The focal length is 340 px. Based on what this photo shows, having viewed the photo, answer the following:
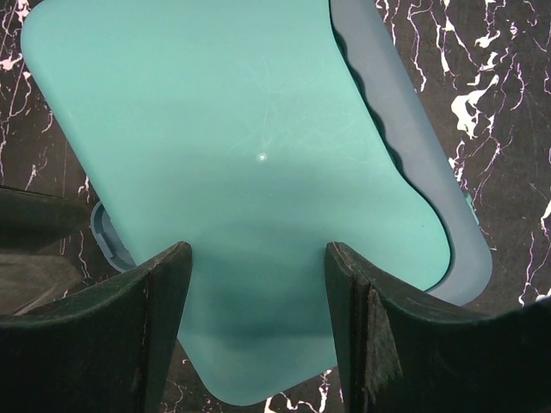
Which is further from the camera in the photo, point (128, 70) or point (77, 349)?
point (128, 70)

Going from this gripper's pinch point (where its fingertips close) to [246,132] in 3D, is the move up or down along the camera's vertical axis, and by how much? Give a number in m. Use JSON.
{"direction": "up", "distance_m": 0.050}

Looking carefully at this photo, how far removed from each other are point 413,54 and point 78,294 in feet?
1.017

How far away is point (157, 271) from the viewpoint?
0.104m

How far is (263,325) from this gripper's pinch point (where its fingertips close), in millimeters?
36

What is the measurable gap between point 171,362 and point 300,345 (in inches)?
8.38

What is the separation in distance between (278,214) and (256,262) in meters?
0.024

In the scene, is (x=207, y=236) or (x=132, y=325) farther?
(x=207, y=236)

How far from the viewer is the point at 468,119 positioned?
11.71 inches

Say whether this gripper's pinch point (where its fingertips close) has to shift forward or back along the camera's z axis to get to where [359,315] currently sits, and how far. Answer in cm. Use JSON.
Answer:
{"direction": "back", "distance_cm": 5.6}

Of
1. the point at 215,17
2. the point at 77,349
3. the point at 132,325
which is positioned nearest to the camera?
the point at 77,349

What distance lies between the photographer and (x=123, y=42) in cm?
14.4

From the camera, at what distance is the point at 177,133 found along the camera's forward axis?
0.482 ft

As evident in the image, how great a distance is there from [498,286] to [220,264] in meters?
0.286

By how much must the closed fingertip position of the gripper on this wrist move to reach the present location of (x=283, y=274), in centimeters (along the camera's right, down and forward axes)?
(1.1, 1.3, 0.3)

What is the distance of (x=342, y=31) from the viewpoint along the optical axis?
14.3 cm

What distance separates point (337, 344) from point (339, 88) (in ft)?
0.342

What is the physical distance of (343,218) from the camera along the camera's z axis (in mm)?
150

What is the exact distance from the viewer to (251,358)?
0.155 metres

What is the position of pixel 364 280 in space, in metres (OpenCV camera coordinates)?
(0.025, 0.020, 0.096)

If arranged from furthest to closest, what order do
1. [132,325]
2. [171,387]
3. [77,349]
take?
[171,387] > [132,325] > [77,349]

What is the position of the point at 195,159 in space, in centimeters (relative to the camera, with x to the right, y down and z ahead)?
(-3.5, -2.2, 14.8)

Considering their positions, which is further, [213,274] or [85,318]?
[213,274]

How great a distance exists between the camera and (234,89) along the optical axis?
0.476ft

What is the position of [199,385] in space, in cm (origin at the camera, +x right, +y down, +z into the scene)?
(-7.3, 16.8, 32.1)

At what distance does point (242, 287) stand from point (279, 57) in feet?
0.335

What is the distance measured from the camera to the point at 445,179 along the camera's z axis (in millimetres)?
149
